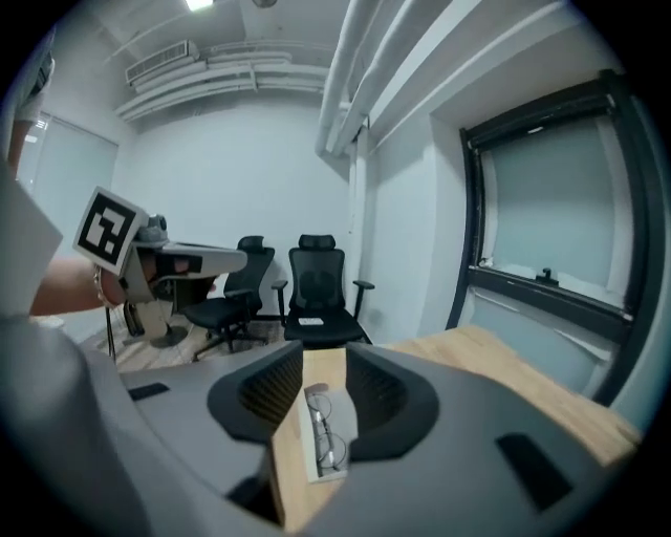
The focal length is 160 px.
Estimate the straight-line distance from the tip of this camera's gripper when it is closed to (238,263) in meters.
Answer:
0.144

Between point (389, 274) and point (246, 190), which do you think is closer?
point (389, 274)

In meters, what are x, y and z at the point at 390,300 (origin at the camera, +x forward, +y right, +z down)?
(1.148, 0.470, 0.260)

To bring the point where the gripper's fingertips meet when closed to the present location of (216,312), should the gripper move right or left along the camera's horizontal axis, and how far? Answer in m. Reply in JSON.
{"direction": "left", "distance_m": 0.831}

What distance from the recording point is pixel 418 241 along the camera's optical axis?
2.780 feet

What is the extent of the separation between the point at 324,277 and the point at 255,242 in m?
0.738

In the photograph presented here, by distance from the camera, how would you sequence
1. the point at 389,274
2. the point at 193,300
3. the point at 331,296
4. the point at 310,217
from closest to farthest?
the point at 193,300, the point at 389,274, the point at 331,296, the point at 310,217

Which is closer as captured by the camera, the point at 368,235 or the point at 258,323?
the point at 368,235

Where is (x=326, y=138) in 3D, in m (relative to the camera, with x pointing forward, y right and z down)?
(1.273, -0.024, -1.225)

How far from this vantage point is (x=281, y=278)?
1726mm

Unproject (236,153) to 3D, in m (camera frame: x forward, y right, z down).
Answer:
(1.381, -1.028, -1.254)

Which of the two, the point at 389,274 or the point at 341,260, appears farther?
the point at 341,260

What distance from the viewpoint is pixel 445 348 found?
0.370 meters

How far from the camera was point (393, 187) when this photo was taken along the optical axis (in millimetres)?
1088

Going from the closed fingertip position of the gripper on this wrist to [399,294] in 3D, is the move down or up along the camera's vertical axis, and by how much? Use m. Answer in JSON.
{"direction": "down", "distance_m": 0.140}

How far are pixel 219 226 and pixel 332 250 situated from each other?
49.65 inches

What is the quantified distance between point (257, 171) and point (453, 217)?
180.4 centimetres

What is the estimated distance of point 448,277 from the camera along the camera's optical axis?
2.525 feet

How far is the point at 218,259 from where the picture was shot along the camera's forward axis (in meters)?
0.158

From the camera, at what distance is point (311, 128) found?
1.482 m

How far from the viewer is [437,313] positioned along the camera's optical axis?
0.804 meters

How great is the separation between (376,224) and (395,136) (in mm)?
756

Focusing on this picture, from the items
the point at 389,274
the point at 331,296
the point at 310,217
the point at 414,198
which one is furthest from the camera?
the point at 310,217

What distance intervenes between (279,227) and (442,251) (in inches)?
58.31

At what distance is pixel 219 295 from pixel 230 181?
1.292 m

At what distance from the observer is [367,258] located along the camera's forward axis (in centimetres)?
156.1

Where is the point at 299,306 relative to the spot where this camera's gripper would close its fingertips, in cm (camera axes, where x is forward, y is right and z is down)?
(126.0, -25.9, 30.5)
